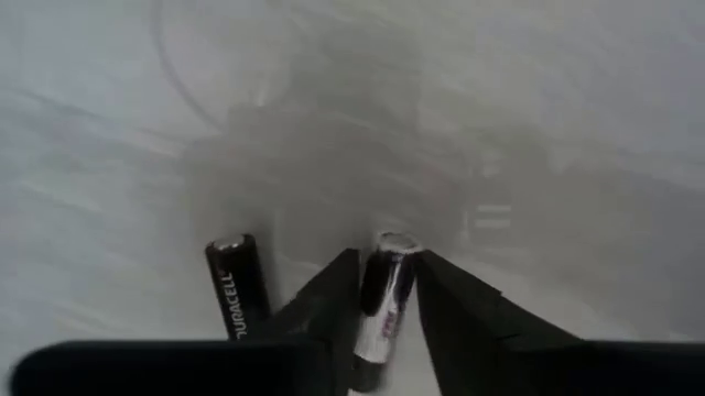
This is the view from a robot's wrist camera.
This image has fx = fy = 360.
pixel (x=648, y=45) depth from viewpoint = 9 centimeters
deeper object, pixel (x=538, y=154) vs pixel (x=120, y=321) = pixel (x=120, y=321)
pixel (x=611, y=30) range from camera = 9 centimeters
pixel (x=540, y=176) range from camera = 10 centimeters
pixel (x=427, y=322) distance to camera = 9 centimeters
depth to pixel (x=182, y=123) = 10 centimeters
